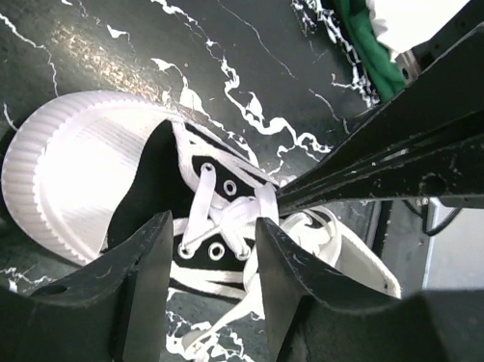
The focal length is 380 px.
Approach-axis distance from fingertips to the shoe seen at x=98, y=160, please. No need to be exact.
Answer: 3 centimetres or so.
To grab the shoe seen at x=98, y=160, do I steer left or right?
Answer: Left, no doubt.
